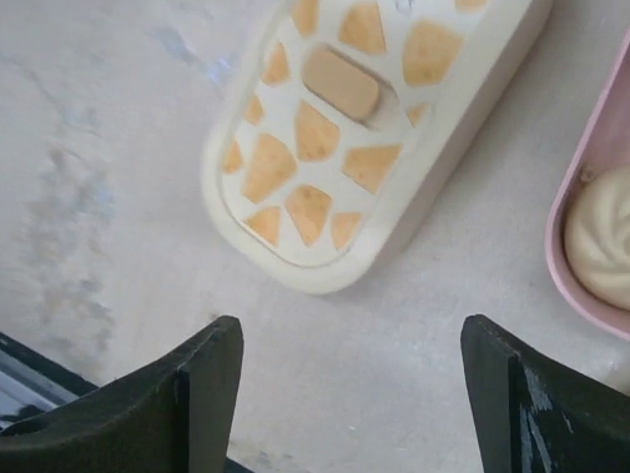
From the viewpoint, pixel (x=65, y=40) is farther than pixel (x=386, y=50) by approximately 0.18 m.
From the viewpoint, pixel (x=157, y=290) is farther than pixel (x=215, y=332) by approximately 0.25 m.
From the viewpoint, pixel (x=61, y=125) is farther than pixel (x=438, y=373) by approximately 0.13 m.
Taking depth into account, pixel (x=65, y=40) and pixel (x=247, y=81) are 0.21 m apart.
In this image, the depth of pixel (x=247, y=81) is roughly 0.25 m.
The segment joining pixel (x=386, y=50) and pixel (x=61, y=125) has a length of 0.29 m.
